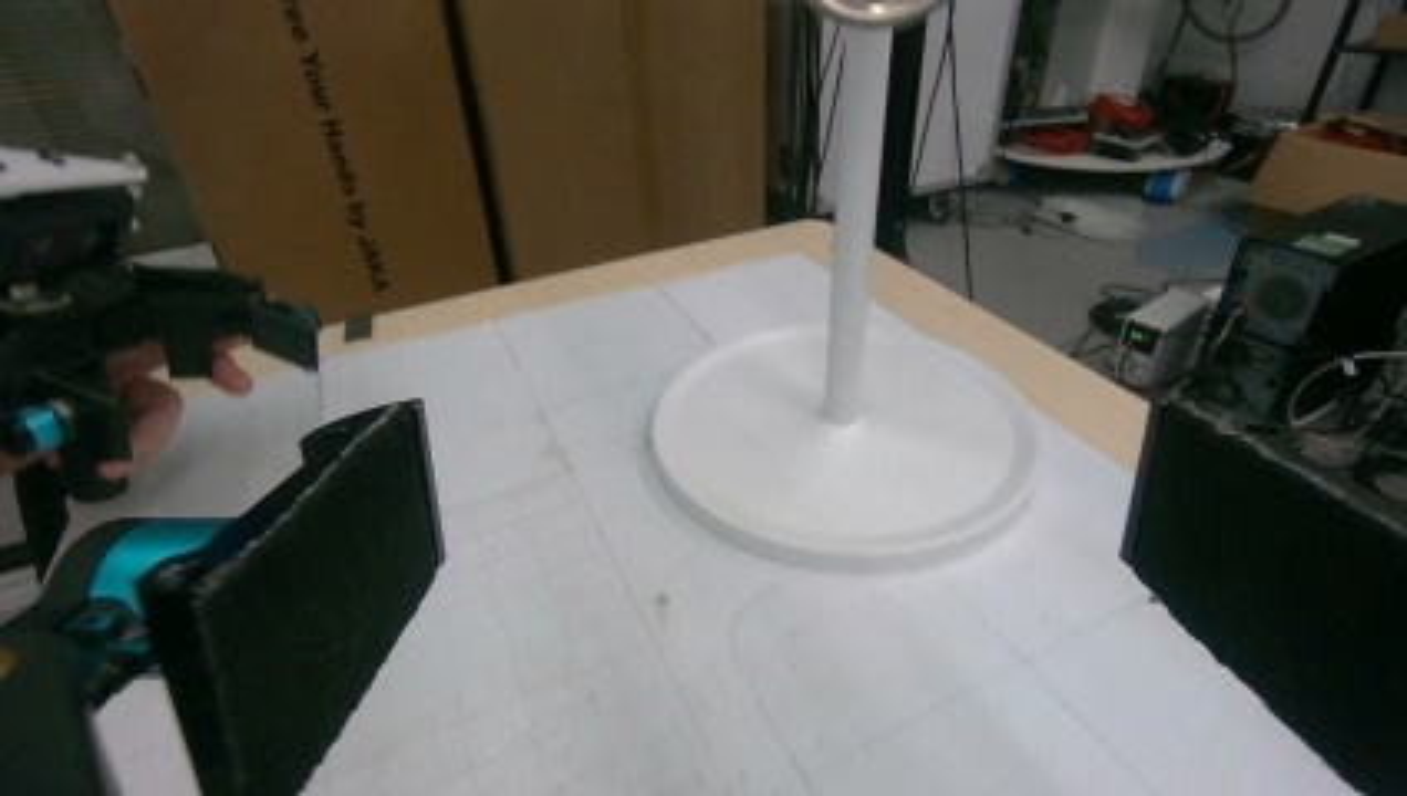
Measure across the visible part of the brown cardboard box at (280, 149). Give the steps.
True span ≈ 61.3 cm
Opposite edges: (180, 169), (463, 114)
Span in the image = √((463 - 180)² + (169 - 114)²) = 288 px
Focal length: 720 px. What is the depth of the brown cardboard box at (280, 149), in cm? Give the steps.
Distance = focal length · true span / span in the image = 720 · 61.3 / 288 = 153.2 cm
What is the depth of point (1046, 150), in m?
2.58
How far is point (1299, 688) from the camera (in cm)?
7.1
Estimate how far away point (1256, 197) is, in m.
2.13
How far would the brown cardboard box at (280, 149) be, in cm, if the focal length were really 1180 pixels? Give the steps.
Distance = focal length · true span / span in the image = 1180 · 61.3 / 288 = 251.2 cm
